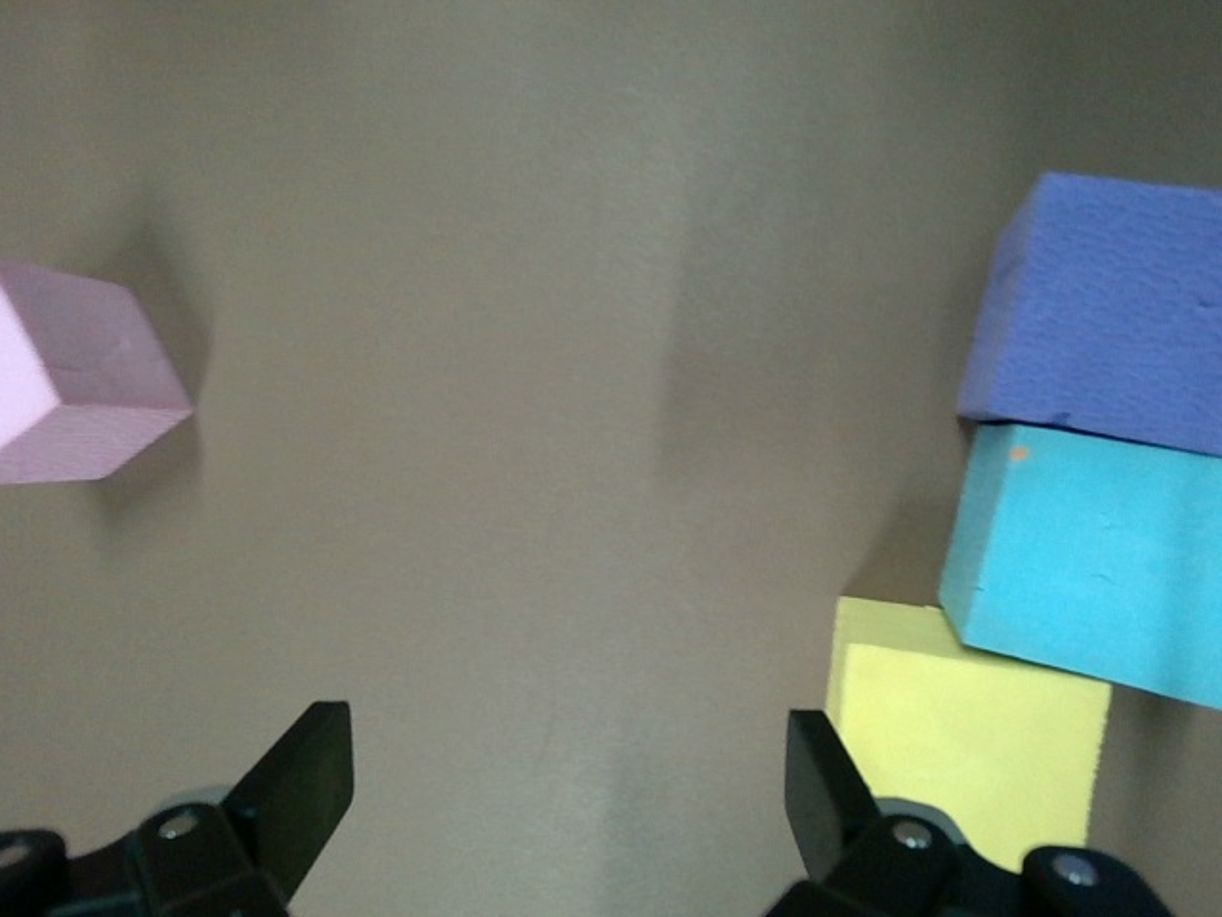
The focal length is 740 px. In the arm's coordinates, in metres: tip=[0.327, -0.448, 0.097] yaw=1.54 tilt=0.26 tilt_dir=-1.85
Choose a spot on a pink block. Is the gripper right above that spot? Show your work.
Pink block: at (90, 390)
Where the gripper would land: (660, 632)
Offset right in the picture ≈ -0.206 m
Offset up in the picture ≈ 0.092 m
Picture right, in the arm's axes = (cos(yaw), sin(yaw)) = (cos(1.54), sin(1.54)) = (0.031, 1.000)
Picture up, in the arm's axes = (-sin(yaw), cos(yaw)) = (-1.000, 0.031)
Move = offset right * picture right + offset up * picture up = -0.206 * (0.031, 1.000) + 0.092 * (-1.000, 0.031) = (-0.098, -0.203) m
New position = tip + move = (0.327, -0.448) + (-0.098, -0.203) = (0.229, -0.651) m
Distance to move = sqrt((-0.098)^2 + (-0.203)^2) = 0.225 m
Lined up (within 0.02 m)? 0.225 >= 0.02, so no
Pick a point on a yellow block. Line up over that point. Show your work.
Yellow block: at (986, 736)
Where the gripper would land: (660, 632)
Offset right in the picture ≈ 0.095 m
Offset up in the picture ≈ -0.009 m
Picture right, in the arm's axes = (cos(yaw), sin(yaw)) = (cos(1.54), sin(1.54)) = (0.031, 1.000)
Picture up, in the arm's axes = (-sin(yaw), cos(yaw)) = (-1.000, 0.031)
Move = offset right * picture right + offset up * picture up = 0.095 * (0.031, 1.000) + (-0.009) * (-1.000, 0.031) = (0.012, 0.095) m
New position = tip + move = (0.327, -0.448) + (0.012, 0.095) = (0.339, -0.353) m
Distance to move = sqrt(0.012^2 + 0.095^2) = 0.096 m
Lined up before moving (within 0.02 m)? 0.096 >= 0.02, so no
